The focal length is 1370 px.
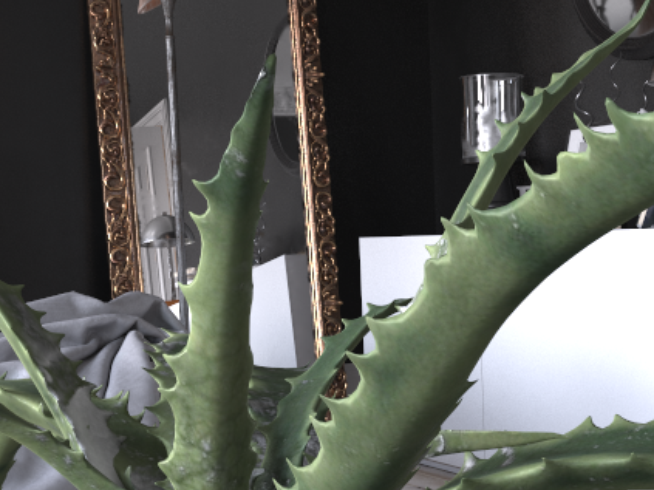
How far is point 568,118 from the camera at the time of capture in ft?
17.5

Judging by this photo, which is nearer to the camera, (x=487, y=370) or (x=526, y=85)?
(x=487, y=370)

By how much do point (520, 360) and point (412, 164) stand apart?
1.94 metres

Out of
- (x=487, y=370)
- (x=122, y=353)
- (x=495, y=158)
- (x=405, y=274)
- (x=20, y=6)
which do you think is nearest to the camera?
(x=495, y=158)

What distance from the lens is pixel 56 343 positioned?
408 mm

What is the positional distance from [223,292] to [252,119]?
4 centimetres

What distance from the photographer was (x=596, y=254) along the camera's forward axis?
409 centimetres

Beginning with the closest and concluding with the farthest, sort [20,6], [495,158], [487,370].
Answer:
[495,158] < [487,370] < [20,6]

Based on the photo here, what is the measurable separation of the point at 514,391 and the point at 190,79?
80.7 inches

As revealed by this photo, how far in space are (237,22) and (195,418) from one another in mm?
5656

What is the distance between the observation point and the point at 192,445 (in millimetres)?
305

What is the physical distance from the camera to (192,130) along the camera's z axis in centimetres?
573

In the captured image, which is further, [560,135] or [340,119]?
[340,119]

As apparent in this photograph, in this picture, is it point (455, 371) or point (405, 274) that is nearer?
point (455, 371)

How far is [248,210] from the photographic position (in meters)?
0.27

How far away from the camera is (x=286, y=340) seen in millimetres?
5811

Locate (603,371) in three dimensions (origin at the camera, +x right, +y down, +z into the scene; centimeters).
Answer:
(83, 38, 407)

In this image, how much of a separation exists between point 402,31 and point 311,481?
19.9 ft

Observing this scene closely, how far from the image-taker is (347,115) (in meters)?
6.14

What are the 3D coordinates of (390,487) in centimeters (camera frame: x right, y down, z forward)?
(1, 5, 27)

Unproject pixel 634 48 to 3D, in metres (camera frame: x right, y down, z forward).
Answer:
(1.09, -0.70, 4.85)

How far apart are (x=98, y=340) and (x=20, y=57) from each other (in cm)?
273

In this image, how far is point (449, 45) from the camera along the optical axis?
20.2 feet
